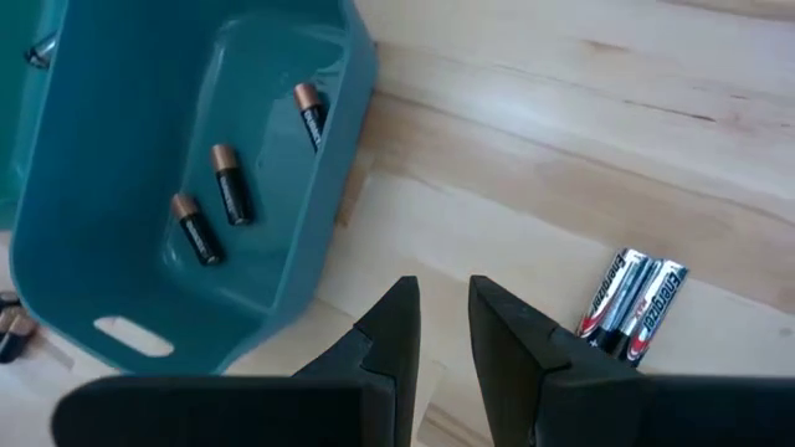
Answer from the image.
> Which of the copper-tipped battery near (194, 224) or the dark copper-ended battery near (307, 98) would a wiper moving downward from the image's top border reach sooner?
The dark copper-ended battery.
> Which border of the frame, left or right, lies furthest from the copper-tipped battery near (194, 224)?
Right.
